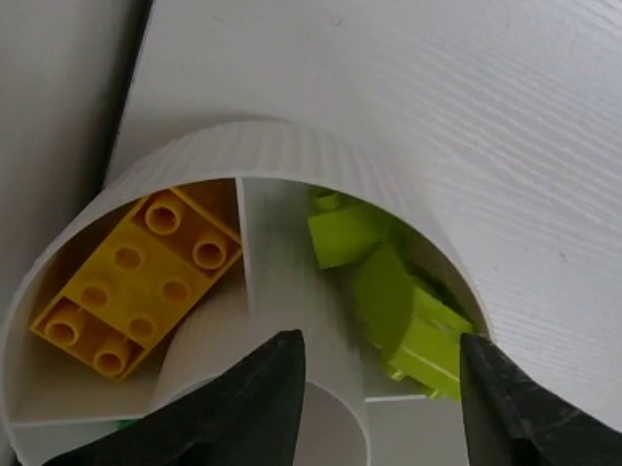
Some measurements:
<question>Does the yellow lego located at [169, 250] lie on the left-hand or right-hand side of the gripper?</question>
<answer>Left, no doubt.</answer>
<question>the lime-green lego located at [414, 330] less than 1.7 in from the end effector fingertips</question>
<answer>yes</answer>
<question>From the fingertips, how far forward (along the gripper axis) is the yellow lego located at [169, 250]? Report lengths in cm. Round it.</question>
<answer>The yellow lego located at [169, 250]: 4 cm.</answer>
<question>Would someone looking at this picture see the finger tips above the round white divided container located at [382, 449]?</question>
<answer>Yes.</answer>
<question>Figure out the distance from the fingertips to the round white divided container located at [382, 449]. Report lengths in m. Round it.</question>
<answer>Close to 0.09 m.</answer>
